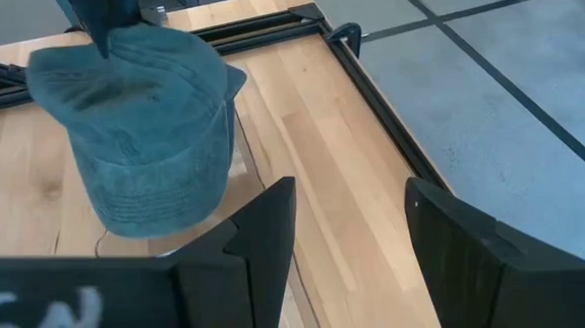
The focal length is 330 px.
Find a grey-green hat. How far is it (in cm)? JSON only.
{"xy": [140, 105], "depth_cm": 26.5}
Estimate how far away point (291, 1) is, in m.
0.745
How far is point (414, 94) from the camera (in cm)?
179.9
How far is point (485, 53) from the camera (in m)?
2.050
